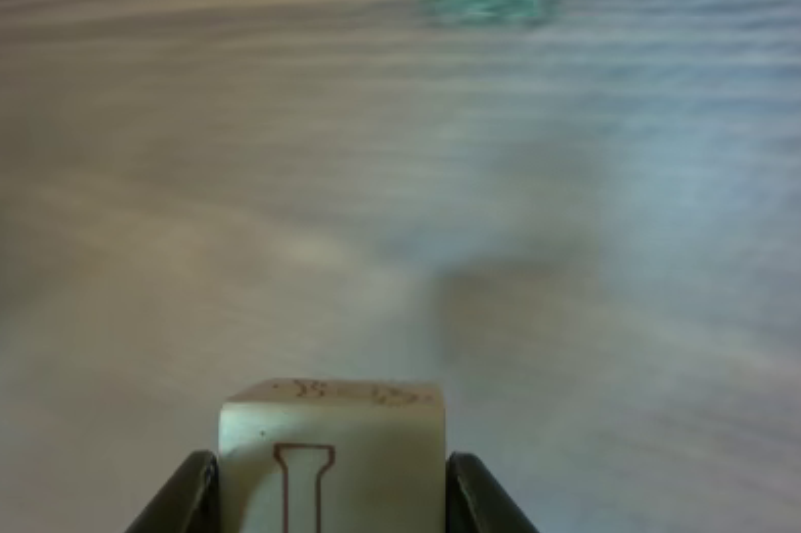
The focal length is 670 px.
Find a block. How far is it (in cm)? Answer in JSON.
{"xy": [330, 444], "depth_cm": 8.3}
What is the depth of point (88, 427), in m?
0.24
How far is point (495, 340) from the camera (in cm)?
19.3
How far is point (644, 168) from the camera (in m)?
0.18
